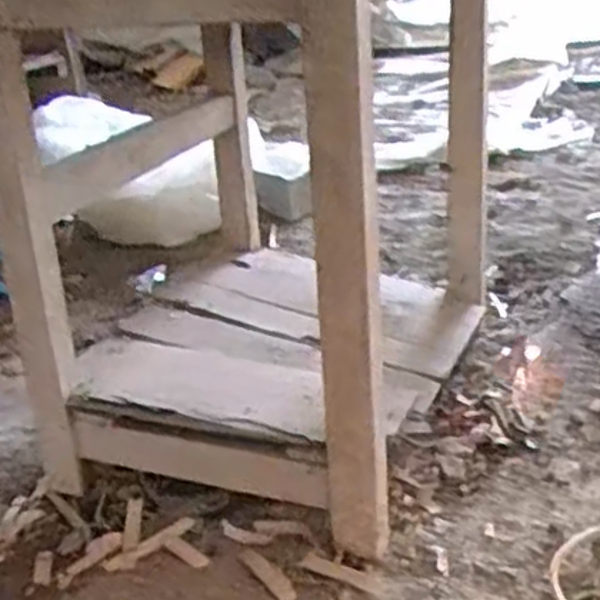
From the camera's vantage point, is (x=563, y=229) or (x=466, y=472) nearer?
(x=466, y=472)

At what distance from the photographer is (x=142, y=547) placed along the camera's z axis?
41.34 inches

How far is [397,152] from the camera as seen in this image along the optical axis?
2361 millimetres

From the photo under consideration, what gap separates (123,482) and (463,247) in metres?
0.623

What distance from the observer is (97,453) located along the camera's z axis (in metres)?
1.128

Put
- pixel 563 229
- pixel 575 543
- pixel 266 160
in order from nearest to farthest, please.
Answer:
1. pixel 575 543
2. pixel 563 229
3. pixel 266 160

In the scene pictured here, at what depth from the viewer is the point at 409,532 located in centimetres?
102.4

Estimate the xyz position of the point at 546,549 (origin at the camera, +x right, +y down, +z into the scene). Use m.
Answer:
(0.270, 0.273, 0.982)

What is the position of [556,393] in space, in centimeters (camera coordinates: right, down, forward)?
(36.0, 13.1, 125.6)

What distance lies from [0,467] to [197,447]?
0.335m

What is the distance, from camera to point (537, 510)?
3.441 ft

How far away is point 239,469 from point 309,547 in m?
0.137

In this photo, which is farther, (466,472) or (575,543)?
(466,472)

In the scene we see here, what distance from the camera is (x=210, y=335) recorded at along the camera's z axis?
1.306 meters

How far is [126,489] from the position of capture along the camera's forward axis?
1123 millimetres

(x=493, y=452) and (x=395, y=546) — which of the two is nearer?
(x=395, y=546)

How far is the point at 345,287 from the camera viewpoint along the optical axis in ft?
2.824

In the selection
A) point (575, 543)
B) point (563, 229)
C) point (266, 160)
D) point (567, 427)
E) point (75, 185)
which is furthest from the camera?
point (266, 160)

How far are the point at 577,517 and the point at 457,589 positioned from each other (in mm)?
187

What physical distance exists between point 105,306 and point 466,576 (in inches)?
37.74

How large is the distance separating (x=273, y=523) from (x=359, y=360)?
275 mm

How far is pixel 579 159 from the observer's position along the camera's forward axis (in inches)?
89.58

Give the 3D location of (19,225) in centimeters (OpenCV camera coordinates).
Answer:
(-31.0, -8.3, 97.7)
